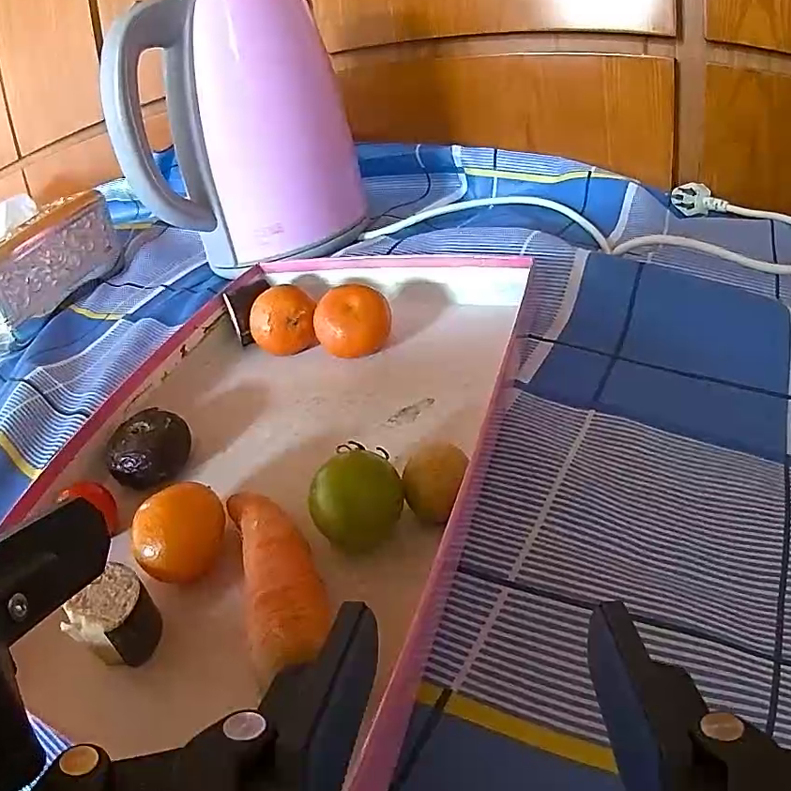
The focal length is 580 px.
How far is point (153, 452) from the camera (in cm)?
22.3
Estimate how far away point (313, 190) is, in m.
0.385
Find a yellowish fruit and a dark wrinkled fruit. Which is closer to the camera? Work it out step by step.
Yellowish fruit: pixel (433, 472), depth: about 19.8 cm
Dark wrinkled fruit: pixel (146, 447), depth: about 22.3 cm
Comparison: 19.8 < 22.3
Closer: yellowish fruit
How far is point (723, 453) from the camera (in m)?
0.238
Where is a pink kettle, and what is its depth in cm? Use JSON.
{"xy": [266, 155], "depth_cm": 35.1}
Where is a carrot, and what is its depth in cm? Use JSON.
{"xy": [287, 616], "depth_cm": 14.7}
